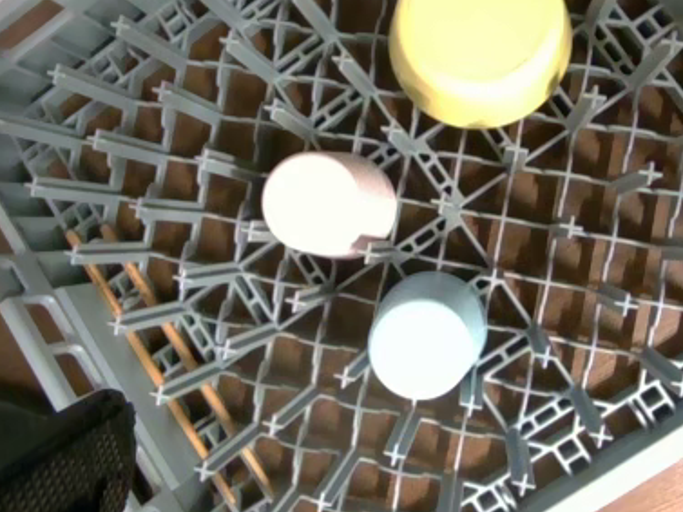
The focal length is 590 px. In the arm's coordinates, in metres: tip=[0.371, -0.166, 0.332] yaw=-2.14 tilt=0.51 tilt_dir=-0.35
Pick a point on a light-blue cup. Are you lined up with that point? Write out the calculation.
Light-blue cup: pixel (428, 330)
Where the gripper would land: (464, 295)
Gap right in the image ≈ -0.019 m
Gap up in the image ≈ -0.017 m
Image right, in the arm's axes = (cos(yaw), sin(yaw)) = (cos(-2.14), sin(-2.14)) = (-0.539, -0.842)
Image up, in the arm's axes = (-sin(yaw), cos(yaw)) = (0.842, -0.539)
Move = gap right · image right + gap up · image up = -0.019 · (-0.539, -0.842) + (-0.017) · (0.842, -0.539) = (-0.004, 0.025) m
Goal = tip + move = (0.371, -0.166) + (-0.004, 0.025) = (0.367, -0.141) m
Distance to move = √((-0.004)² + 0.025²) = 0.025 m
Lined up (within 0.02 m)? 0.025 ≥ 0.02, so no
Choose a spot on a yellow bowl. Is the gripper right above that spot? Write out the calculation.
Yellow bowl: pixel (480, 29)
Where the gripper would land: (464, 295)
Gap right in the image ≈ 0.010 m
Gap up in the image ≈ 0.157 m
Image right, in the arm's axes = (cos(yaw), sin(yaw)) = (cos(-2.14), sin(-2.14)) = (-0.539, -0.842)
Image up, in the arm's axes = (-sin(yaw), cos(yaw)) = (0.842, -0.539)
Move = gap right · image right + gap up · image up = 0.010 · (-0.539, -0.842) + 0.157 · (0.842, -0.539) = (0.127, -0.093) m
Goal = tip + move = (0.371, -0.166) + (0.127, -0.093) = (0.498, -0.259) m
Distance to move = √(0.127² + (-0.093)²) = 0.157 m
Lined up (within 0.02 m)? 0.157 ≥ 0.02, so no
